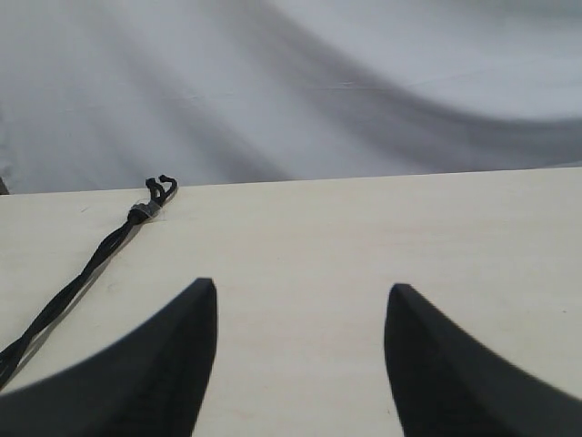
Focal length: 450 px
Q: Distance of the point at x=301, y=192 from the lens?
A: 67.7 cm.
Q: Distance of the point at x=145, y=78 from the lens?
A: 94.1 cm.
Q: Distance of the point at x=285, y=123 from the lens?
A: 97.2 cm.
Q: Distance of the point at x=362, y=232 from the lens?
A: 55.5 cm.
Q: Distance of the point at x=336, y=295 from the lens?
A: 44.9 cm.
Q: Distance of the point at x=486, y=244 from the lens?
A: 50.3 cm.
